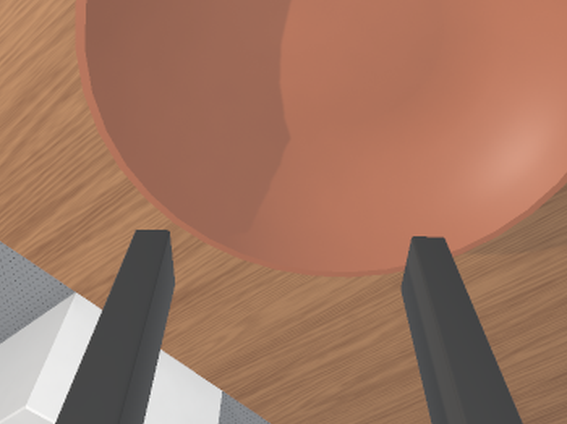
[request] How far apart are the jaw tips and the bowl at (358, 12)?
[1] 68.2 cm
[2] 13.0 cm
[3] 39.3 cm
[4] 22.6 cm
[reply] 2
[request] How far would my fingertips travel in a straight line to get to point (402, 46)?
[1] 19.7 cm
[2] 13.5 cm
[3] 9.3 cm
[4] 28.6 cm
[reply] 2
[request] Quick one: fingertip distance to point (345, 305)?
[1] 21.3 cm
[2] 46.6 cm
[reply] 1
